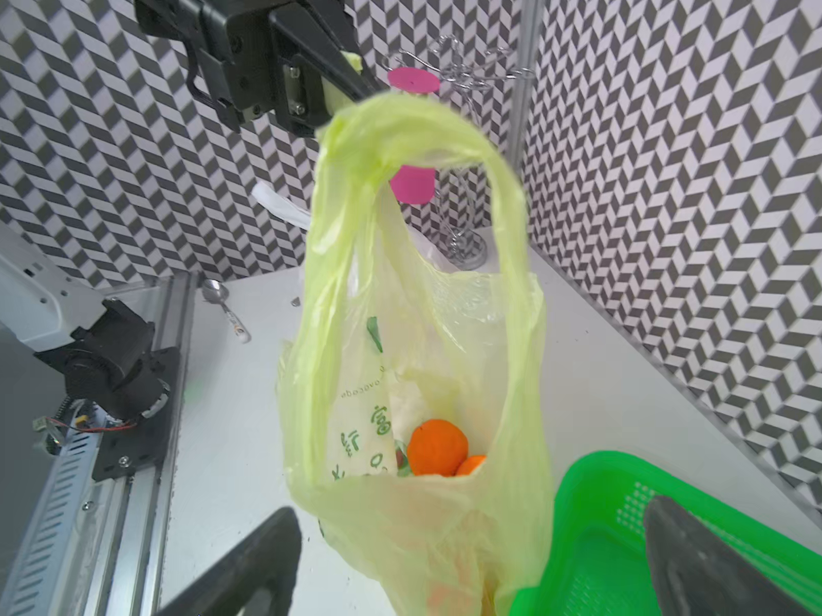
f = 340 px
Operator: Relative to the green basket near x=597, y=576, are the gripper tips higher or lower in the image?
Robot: higher
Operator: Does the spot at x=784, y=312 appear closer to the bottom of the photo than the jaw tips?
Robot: no
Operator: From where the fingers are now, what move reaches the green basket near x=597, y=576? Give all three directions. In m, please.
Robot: 0.161 meters right; 0.307 meters down; 0.155 meters forward
